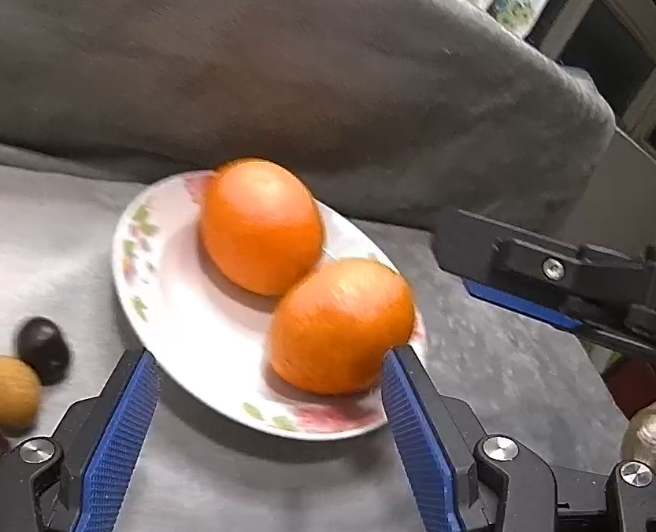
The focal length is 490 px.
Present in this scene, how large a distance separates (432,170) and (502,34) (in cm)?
12.9

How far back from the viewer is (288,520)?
19.1cm

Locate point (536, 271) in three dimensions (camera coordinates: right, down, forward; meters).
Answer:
(0.058, 0.002, 0.125)

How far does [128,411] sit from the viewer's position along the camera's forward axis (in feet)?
0.312

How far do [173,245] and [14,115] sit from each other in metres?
0.129

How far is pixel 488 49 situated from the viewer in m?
0.323

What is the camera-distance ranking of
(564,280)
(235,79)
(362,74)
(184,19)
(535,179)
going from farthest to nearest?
1. (535,179)
2. (362,74)
3. (235,79)
4. (184,19)
5. (564,280)

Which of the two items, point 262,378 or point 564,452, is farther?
point 564,452

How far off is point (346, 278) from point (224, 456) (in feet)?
0.315

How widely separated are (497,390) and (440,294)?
0.092 m

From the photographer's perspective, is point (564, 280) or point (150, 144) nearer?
point (564, 280)

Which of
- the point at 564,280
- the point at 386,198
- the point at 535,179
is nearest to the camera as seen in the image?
the point at 564,280

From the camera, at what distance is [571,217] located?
55.6 cm

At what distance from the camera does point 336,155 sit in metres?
0.346

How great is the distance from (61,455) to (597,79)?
6.242ft

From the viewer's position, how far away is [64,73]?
8.76 inches

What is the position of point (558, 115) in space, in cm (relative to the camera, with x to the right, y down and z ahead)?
(21.8, -13.4, 39.8)

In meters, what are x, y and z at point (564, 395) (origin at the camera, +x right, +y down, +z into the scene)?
(0.201, 0.111, 0.364)

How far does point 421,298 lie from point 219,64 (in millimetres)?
222

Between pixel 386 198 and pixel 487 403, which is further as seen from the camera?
pixel 386 198

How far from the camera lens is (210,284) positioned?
265mm

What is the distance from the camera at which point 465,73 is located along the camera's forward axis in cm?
33.1

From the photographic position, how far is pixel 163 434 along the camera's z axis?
0.631ft
